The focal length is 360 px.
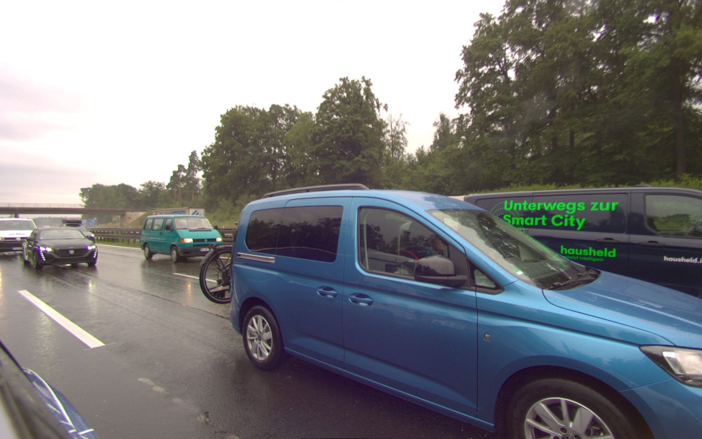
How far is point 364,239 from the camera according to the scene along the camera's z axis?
339 centimetres

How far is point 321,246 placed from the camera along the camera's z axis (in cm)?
315

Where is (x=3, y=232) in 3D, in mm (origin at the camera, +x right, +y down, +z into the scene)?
(-17543, 731, 18714)

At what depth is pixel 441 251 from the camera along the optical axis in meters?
2.57

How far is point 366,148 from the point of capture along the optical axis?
6216 cm

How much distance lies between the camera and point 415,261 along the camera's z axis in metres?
4.00

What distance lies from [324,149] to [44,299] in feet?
164

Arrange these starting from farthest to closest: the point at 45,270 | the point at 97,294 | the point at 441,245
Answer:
the point at 45,270 > the point at 97,294 > the point at 441,245

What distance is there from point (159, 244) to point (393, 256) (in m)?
13.8

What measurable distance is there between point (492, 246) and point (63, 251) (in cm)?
1473

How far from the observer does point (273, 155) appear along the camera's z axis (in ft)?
252

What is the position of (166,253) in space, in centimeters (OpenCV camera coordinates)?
(-713, 136, 1450)

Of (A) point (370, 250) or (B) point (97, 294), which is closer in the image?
(A) point (370, 250)

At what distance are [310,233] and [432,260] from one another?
1413mm

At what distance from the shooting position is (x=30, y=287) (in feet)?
29.2

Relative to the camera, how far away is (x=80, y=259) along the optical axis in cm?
1321

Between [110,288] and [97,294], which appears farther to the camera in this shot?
[110,288]

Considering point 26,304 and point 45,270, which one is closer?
point 26,304

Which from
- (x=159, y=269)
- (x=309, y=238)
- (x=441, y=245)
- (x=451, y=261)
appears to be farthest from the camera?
(x=159, y=269)

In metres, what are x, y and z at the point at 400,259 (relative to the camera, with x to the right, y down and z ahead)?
(0.58, 0.42, 3.82)

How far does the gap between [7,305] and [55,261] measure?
6614 mm

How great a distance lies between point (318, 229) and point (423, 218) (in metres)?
0.98

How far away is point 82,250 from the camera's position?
13.3 m
